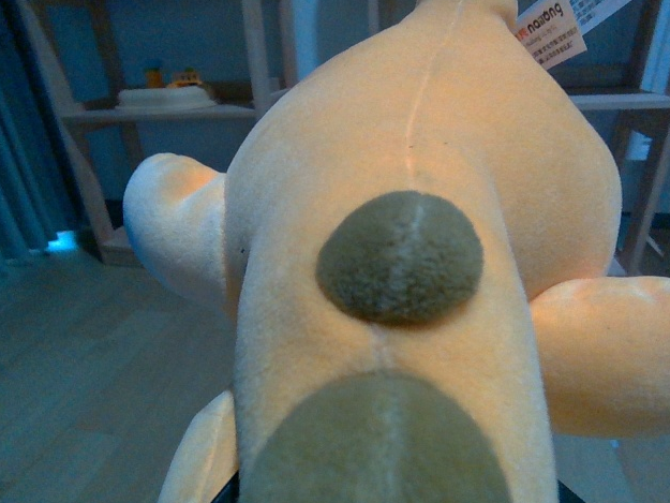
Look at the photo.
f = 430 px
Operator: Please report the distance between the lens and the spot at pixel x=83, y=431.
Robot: About 826 mm.
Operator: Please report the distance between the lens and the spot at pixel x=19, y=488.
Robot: About 730 mm.
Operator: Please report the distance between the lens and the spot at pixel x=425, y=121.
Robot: About 89 mm.
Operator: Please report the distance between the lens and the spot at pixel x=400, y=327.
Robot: About 67 mm.
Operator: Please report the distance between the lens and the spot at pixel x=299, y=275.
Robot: About 70 mm.
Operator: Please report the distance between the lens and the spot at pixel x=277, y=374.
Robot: About 70 mm.
